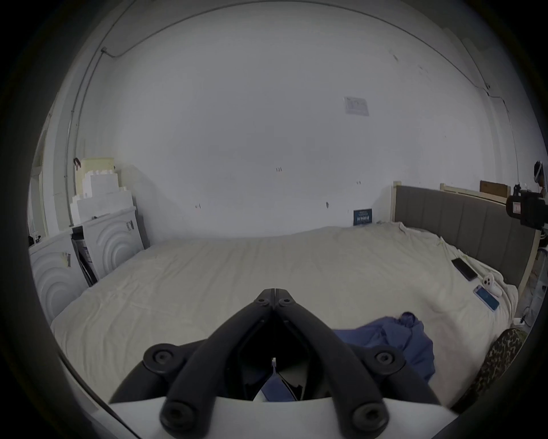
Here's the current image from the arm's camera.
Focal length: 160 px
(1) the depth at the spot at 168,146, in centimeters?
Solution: 104.2
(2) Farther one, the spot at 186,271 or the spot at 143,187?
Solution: spot at 143,187
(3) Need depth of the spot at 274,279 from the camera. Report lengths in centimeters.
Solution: 61.3
